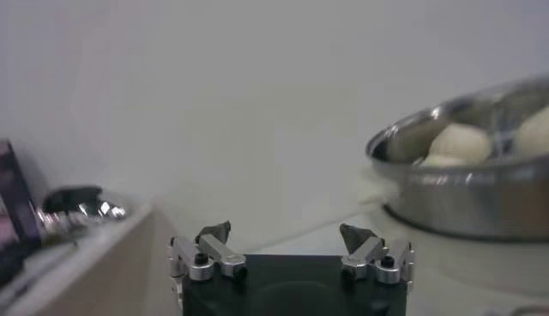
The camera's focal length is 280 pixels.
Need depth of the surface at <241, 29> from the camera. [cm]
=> From the viewpoint of this photo, the surface at <241, 29> is 58.9 cm away.
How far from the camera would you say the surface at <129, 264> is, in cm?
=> From where the picture was taken, the surface at <129, 264> is about 73.9 cm away.
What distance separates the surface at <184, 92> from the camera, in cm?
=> Relative to the camera, the surface at <184, 92> sits at a depth of 62.5 cm.
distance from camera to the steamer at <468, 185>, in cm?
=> Along the camera's viewing axis, the steamer at <468, 185> is 23.6 cm out.
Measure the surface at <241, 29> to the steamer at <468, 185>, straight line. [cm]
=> The Euclidean distance from the surface at <241, 29> to the steamer at <468, 185> measures 51.5 cm.
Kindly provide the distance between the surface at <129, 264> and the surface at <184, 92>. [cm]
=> The real-world distance between the surface at <129, 264> and the surface at <184, 92> is approximately 47.8 cm.
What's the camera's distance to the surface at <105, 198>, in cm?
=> Seen from the camera, the surface at <105, 198> lies at a depth of 63.6 cm.
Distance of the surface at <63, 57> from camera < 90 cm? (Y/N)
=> Y
